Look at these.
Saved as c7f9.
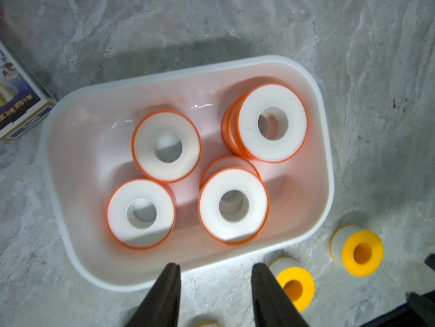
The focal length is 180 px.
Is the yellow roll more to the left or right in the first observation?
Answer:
right
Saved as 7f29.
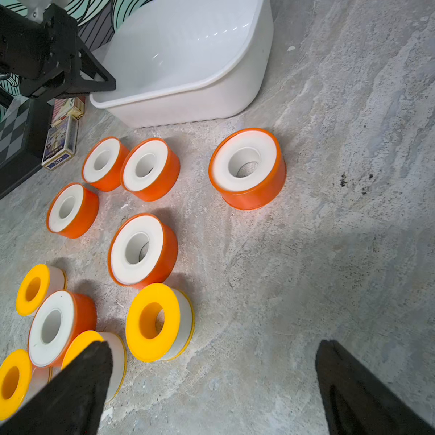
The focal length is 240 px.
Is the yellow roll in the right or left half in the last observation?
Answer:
left
